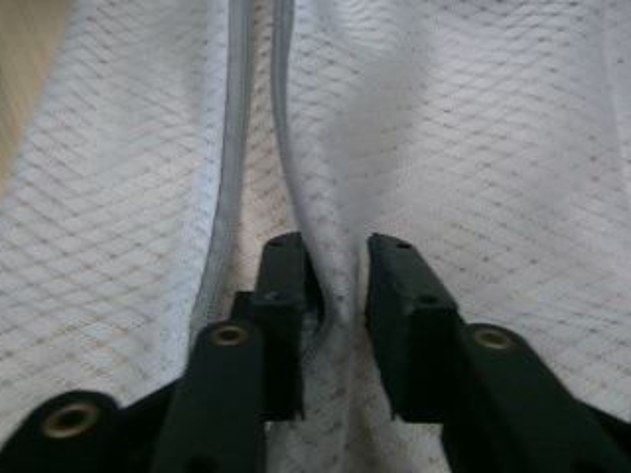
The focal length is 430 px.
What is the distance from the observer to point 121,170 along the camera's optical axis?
11.1 centimetres

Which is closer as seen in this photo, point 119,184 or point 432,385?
point 432,385

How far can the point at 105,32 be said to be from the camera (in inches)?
5.46

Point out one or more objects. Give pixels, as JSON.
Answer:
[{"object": "mesh bag", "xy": [486, 148]}]

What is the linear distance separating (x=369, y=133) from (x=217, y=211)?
0.046 meters

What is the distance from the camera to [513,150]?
11.9cm

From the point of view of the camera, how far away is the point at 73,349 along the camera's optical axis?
0.086 meters

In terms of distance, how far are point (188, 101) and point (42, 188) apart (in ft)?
0.155

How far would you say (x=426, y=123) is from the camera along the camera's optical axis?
0.125m

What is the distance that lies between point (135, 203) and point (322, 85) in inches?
2.42

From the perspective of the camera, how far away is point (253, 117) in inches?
4.77

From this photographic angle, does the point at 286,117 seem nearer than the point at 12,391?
No

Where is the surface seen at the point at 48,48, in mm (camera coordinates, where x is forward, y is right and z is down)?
(147, -95, -67)

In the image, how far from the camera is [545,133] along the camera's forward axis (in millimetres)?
122

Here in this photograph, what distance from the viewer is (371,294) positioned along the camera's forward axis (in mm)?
89

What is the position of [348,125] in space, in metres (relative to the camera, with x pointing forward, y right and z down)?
(0.115, 0.009, -0.030)

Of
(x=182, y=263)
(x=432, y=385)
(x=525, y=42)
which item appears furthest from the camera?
(x=525, y=42)

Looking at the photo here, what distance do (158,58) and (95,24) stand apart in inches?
1.03
